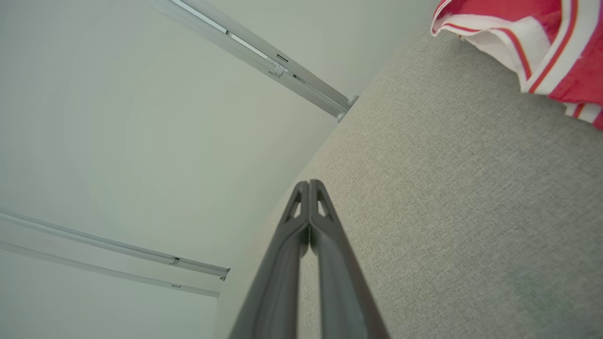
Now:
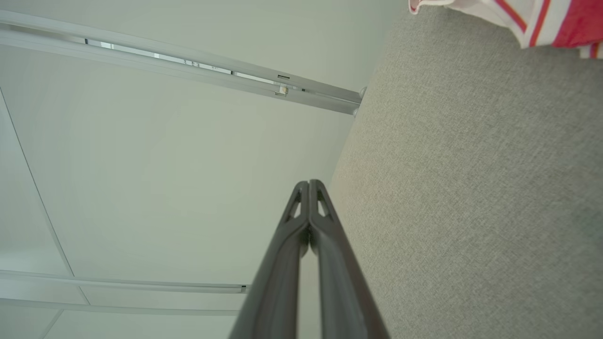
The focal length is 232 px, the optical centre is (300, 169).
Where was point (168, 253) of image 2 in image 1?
[106, 204]
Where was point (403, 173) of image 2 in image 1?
[379, 178]
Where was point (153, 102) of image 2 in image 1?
[137, 36]
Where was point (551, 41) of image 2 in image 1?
[548, 92]
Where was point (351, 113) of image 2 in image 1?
[336, 116]
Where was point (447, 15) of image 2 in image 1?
[458, 48]
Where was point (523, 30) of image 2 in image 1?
[527, 77]
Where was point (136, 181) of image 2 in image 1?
[91, 117]
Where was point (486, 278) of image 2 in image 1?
[435, 285]
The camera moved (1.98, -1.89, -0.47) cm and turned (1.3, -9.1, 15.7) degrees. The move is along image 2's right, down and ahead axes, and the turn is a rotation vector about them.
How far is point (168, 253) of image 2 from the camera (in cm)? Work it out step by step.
In image 1: (106, 204)
Lens distortion: small
Corrected for the turn = (106, 204) rotated by (-1.3, 9.1, -15.7) degrees = (175, 247)
Parallax in x = 175 − 168 = 7 px, too small to triangulate
Estimated depth ≈ 80.8 cm
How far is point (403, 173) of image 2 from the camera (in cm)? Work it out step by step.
In image 1: (379, 178)
Lens distortion: small
Corrected for the turn = (379, 178) rotated by (-1.3, 9.1, -15.7) degrees = (423, 156)
Parallax in x = 423 − 403 = 20 px
Pixels from centre = 423 − 300 = 123 px
Depth = (focal length × move right − pixels from centre × move ahead) ÷ parallax = (232 × 1.98 − 123 × (-0.47)) ÷ 20 = (459.36 − (-57.81)) ÷ 20 = 517.17 ÷ 20 = 25.9 cm
